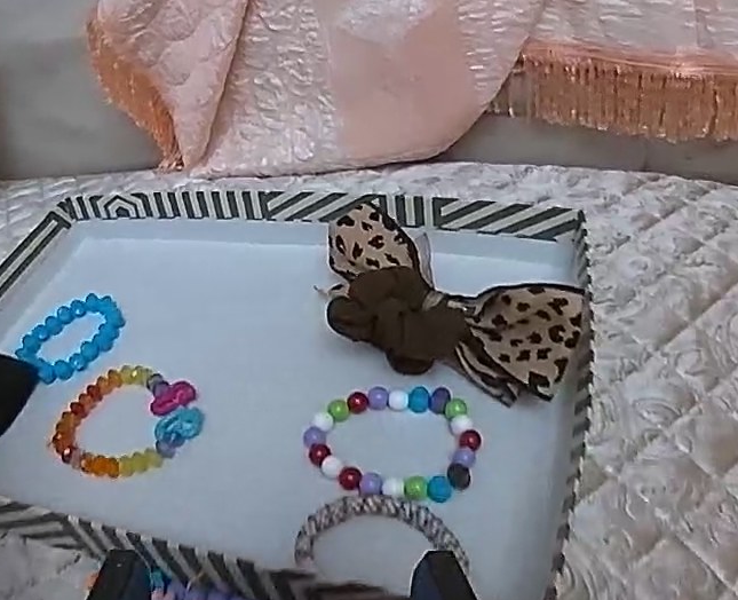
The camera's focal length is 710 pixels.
Not the pixel distance, the real one: how far is the surface at [641, 212] from the surface at [311, 225], in cm? Answer: 20.4
Find the difference in distance from the camera, the surface at [311, 225] versus the surface at [469, 574]. (Unit: cm) Answer: 16.6
At what distance from the camera does the surface at [546, 428] appear, in cm? Answer: 29.1
Give the depth of the surface at [641, 212] relative to the camera. (Unit: cm) Answer: 41.8
What's the as-the-crow-flies distance from the surface at [546, 428] to the surface at [658, 57], in cm? Answer: 25.3
